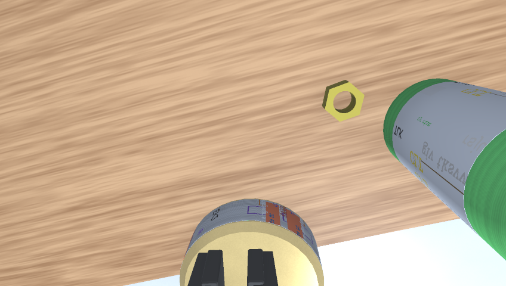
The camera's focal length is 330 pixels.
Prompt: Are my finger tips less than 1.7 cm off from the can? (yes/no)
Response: No

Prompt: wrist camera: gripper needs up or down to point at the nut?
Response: Up, as the camera sees it.

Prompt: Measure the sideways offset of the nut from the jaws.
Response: Best guess: 6.2 cm to the right.

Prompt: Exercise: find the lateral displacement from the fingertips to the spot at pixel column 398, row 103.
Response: Maybe 8.7 cm to the right.

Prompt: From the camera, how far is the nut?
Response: Maybe 18.3 cm.

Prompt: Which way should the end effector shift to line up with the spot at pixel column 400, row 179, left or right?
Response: My answer: right.

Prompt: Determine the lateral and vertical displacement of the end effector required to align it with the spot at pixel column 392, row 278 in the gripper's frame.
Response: Adjust 10.4 cm to the right and 6.3 cm down.

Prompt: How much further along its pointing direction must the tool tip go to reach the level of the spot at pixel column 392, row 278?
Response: I'd say 7.2 cm.

